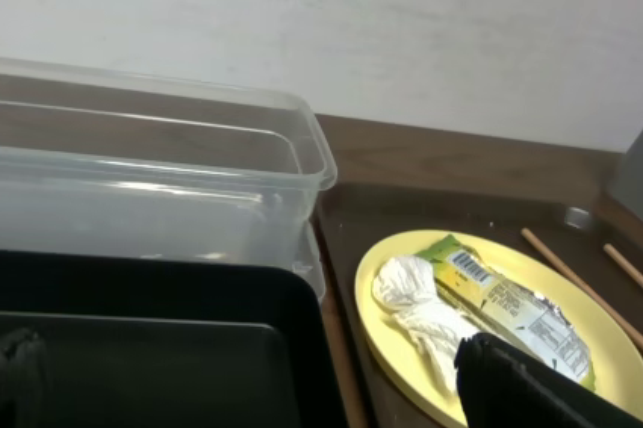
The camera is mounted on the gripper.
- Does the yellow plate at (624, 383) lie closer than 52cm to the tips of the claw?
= yes
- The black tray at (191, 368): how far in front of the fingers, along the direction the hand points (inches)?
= 5.1
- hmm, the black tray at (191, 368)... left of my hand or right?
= left
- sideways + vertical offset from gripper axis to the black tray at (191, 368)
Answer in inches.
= left by 1.3, down by 5.5
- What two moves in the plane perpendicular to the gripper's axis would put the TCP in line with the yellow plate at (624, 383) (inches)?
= right by 9.0, down by 6.6
